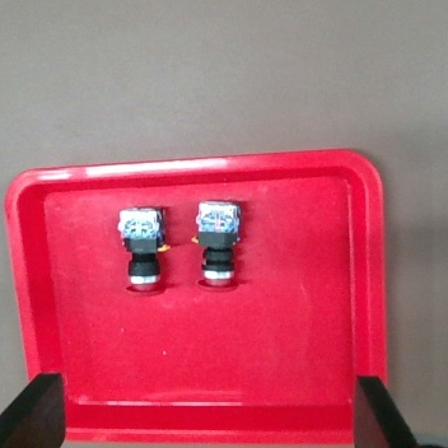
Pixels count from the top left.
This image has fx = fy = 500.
The axial distance from the jaws to the red tray at (369, 278) is 25.6 centimetres.
The left/right gap between the gripper fingers and the red tray at (369, 278) measures 12.0 centimetres to the right.
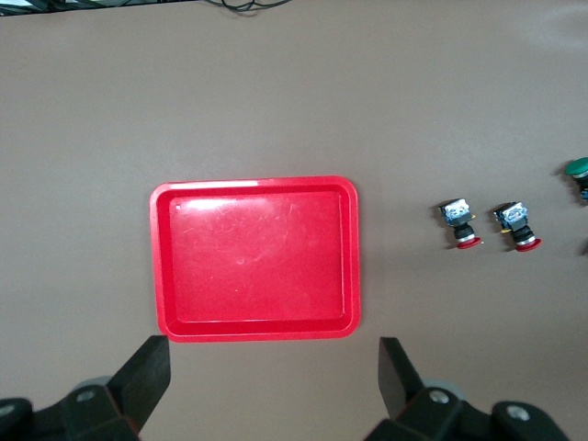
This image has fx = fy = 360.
The axial distance from the jaws to the red tray at (255, 185) is 41.1 centimetres.
The left/right gap between the gripper fingers and the red tray at (255, 185) measures 5.5 centimetres to the left.
